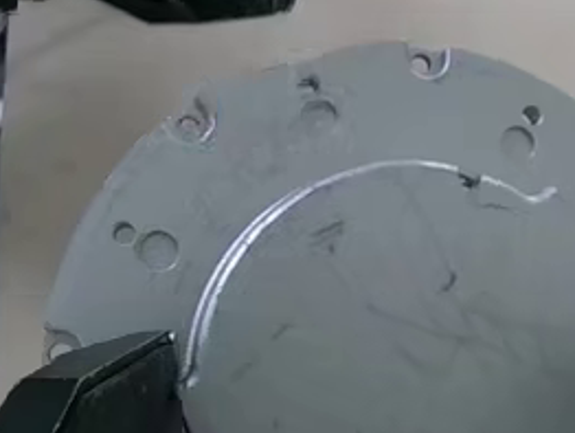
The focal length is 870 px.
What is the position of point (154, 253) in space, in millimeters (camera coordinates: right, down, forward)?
(-16, 5, 107)

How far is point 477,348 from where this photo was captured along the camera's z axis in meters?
0.104

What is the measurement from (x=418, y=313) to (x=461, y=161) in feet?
0.069

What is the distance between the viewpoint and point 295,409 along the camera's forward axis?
10.1 cm

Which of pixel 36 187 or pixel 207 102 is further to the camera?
pixel 36 187

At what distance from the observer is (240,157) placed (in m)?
0.109

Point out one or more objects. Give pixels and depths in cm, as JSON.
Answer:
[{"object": "flat round grey metal lid", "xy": [402, 412], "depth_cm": 10.2}]

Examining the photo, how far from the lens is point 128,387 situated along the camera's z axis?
8.5cm

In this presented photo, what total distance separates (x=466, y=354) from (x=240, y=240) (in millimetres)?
31

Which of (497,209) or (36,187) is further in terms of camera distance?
(36,187)

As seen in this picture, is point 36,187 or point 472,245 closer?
point 472,245

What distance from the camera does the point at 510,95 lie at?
113mm

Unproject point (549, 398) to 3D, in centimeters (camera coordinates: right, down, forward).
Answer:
(3.3, 2.3, 10.4)

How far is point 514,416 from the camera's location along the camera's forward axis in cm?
10.4

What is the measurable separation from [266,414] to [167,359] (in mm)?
13

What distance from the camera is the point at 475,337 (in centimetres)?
10.3

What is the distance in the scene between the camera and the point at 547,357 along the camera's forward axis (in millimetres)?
104
